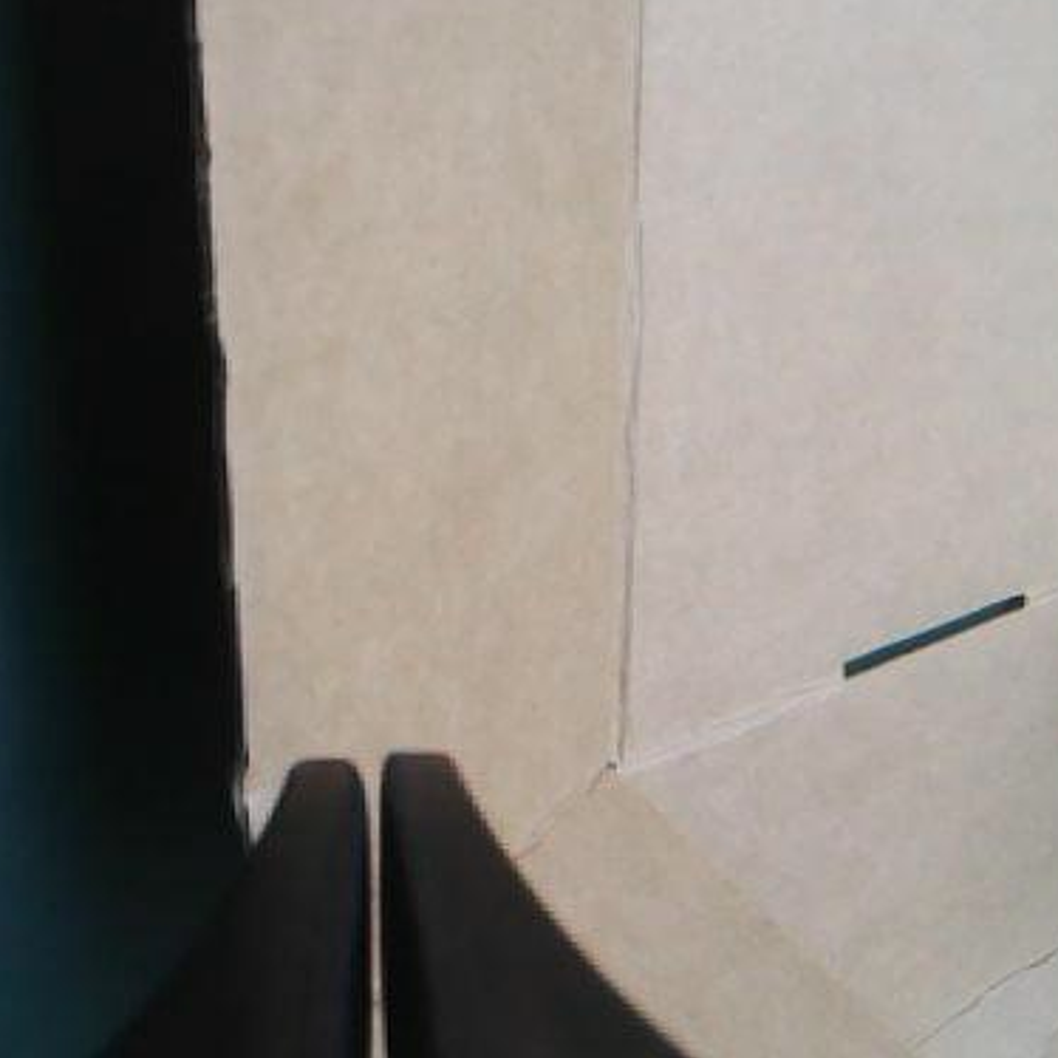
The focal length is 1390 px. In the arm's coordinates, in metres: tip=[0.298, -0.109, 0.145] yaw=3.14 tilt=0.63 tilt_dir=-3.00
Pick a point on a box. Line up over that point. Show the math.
Box: at (884, 312)
Going straight down, the gripper lands at: (27, 615)
Gap right in the image ~ 0.168 m
Gap up in the image ~ 0.020 m
Image right, in the arm's axes = (cos(yaw), sin(yaw)) = (cos(3.14), sin(3.14)) = (-1.000, 0.002)
Image up, in the arm's axes = (-sin(yaw), cos(yaw)) = (-0.002, -1.000)
Move = gap right * image right + gap up * image up = 0.168 * (-1.000, 0.002) + 0.020 * (-0.002, -1.000) = (-0.168, -0.020) m
New position = tip + move = (0.298, -0.109) + (-0.168, -0.020) = (0.130, -0.129) m
Length of the move = sqrt((-0.168)**2 + (-0.020)**2) = 0.169 m
Lined up before moving (within 0.02 m)? 0.169 >= 0.02, so no
